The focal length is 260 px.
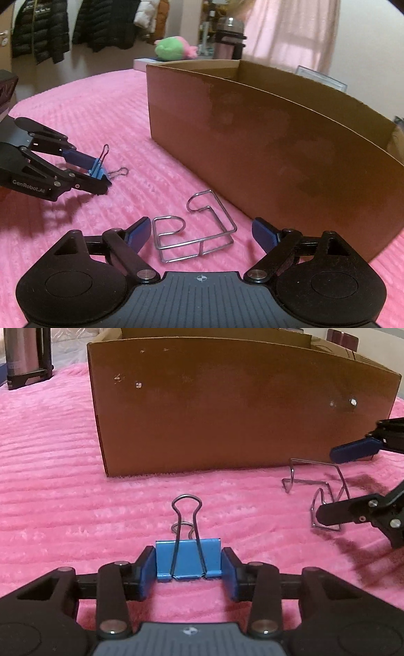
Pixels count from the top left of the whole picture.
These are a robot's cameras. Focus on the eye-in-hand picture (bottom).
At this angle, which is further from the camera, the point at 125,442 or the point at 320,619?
the point at 125,442

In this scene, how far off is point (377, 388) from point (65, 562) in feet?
1.103

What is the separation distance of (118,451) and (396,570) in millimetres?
265

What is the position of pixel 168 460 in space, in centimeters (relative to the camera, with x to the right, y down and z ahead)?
(-3.1, -2.9, 23.4)

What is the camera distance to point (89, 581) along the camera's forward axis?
0.304ft

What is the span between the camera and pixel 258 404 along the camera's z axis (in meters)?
0.212

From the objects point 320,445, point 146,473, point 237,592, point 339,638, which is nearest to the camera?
point 339,638

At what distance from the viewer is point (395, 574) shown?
16.2 cm

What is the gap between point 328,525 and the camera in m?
0.203

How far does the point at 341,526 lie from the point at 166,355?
0.659ft

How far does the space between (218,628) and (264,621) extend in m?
0.013

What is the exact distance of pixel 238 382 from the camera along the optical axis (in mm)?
195

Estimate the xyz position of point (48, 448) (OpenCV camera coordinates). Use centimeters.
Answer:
(-18.0, -5.2, 26.4)

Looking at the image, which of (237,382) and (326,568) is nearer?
(326,568)

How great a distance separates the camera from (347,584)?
7.8cm

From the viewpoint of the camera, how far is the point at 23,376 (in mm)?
471

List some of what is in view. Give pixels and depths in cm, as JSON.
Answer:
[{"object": "cardboard box", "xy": [241, 398], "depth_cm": 20.6}, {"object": "blue binder clip", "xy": [187, 559], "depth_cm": 14.9}]

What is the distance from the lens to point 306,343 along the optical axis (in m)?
0.373
